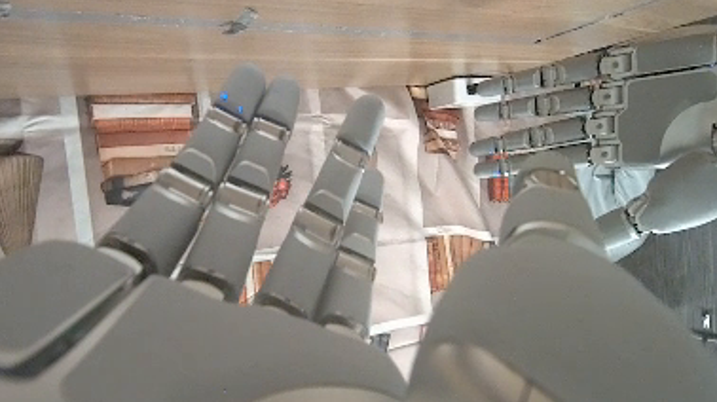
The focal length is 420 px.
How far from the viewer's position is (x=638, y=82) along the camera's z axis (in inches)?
13.04

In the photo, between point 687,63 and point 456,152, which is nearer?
point 687,63

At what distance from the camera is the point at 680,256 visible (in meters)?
1.762

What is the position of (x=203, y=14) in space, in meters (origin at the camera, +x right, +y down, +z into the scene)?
(-0.123, -0.136, 0.326)

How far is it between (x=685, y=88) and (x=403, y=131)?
1.764 feet

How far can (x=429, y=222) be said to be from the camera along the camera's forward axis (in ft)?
2.850

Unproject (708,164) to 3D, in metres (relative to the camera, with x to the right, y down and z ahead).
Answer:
(0.240, -0.023, 0.312)

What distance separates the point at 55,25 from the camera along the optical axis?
0.298m

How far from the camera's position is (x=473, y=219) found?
36.57 inches

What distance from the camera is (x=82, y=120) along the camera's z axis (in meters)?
0.524

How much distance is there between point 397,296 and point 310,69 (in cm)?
43.5

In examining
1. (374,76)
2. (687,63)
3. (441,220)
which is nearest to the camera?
(687,63)

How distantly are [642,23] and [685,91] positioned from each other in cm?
39.0

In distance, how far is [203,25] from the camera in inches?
13.76

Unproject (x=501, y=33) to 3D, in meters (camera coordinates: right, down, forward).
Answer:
(0.178, -0.195, 0.551)

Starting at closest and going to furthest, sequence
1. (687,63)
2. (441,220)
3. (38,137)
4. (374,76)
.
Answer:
(687,63) < (38,137) < (374,76) < (441,220)

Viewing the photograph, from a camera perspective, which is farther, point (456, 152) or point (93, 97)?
point (456, 152)

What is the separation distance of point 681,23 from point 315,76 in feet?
1.823

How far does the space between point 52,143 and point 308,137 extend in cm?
36.4

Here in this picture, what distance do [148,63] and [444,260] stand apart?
65.9 centimetres

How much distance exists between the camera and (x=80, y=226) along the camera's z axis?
0.525 metres

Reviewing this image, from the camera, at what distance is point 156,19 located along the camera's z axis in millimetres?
320

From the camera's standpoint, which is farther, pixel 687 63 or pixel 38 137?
pixel 38 137
